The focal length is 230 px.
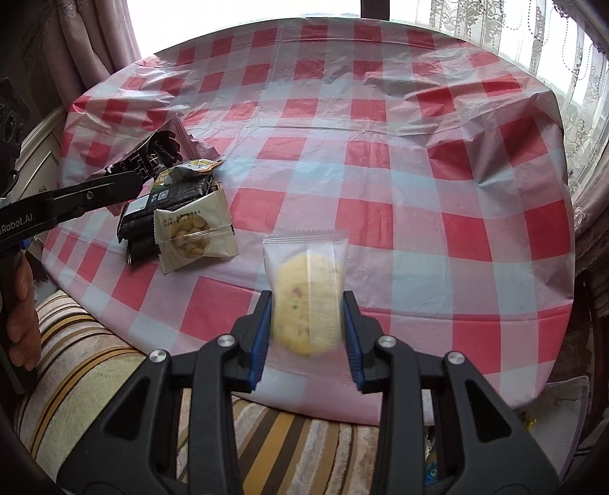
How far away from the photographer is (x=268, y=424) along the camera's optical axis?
11.1 cm

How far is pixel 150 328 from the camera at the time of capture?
166mm

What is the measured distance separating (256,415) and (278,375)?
0.118 ft

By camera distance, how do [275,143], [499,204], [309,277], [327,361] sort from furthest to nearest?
[275,143] > [499,204] > [327,361] > [309,277]

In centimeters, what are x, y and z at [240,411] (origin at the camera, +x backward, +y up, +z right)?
(-11.7, -11.4, -4.4)

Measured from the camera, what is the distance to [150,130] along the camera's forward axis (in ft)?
1.280

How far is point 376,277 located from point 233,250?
0.128m

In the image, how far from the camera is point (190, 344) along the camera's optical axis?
0.160 m

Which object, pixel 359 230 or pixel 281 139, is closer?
pixel 359 230

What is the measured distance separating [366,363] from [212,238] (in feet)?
0.568

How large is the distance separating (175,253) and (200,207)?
0.050 metres

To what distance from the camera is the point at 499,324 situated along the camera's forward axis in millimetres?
147

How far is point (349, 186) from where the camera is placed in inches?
9.69

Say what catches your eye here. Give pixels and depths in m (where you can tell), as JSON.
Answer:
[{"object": "clear-wrapped yellow cookie", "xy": [305, 300]}, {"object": "beige nut packet", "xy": [190, 232], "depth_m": 0.196}, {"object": "striped cushion", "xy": [95, 365]}]

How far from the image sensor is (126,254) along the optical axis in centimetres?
20.1

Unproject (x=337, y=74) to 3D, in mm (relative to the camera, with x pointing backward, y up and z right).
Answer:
(-354, 300, 54)

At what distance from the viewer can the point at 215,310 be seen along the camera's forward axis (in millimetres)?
178

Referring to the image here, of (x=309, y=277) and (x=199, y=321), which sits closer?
(x=309, y=277)
